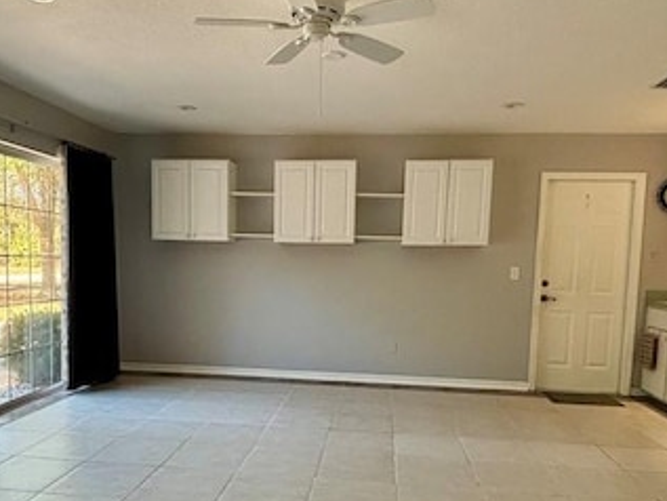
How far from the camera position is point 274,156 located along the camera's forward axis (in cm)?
569

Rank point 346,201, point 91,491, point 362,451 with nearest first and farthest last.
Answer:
1. point 91,491
2. point 362,451
3. point 346,201

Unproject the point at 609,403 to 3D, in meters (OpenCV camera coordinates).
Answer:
(2.55, 1.45, 5.03)

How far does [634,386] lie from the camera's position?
531cm

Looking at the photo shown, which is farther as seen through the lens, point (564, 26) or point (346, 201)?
point (346, 201)

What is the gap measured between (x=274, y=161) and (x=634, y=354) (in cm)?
404

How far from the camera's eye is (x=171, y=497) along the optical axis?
8.94 ft

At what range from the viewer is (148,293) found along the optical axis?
575 cm

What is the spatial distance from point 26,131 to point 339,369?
3551 mm

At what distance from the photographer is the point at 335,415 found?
4.34m

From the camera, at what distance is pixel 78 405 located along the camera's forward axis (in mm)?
4417

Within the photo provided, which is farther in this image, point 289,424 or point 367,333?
point 367,333

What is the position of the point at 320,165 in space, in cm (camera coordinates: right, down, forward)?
(-14, -78, 535)

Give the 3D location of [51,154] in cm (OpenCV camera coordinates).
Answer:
(-244, -80, 471)

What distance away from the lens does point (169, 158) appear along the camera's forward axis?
18.7 ft

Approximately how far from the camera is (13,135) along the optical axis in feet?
13.8

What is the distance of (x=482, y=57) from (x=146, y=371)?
4.47 meters

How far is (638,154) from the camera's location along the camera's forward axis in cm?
538

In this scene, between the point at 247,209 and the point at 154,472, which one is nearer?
the point at 154,472

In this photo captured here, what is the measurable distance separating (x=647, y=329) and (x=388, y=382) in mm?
2514

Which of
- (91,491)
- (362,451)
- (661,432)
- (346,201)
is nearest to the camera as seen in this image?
(91,491)

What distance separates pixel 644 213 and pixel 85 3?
4.97 metres

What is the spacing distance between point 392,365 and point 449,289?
0.96 m
